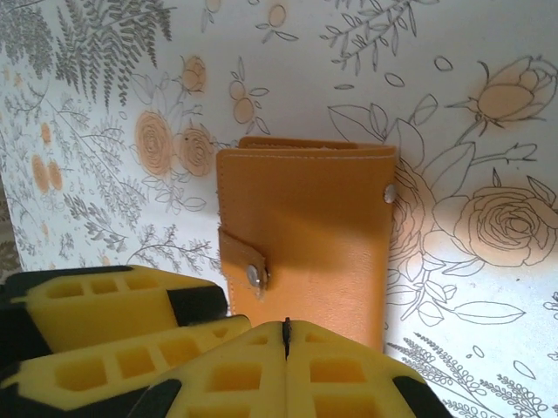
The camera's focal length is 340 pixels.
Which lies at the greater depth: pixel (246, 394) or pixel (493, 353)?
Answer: pixel (493, 353)
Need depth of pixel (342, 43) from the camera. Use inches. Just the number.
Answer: 5
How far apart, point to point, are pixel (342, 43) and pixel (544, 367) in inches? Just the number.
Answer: 5
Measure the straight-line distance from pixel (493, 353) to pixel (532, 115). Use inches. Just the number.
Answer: 3
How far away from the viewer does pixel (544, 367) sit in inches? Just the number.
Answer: 4
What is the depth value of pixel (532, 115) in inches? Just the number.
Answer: 4
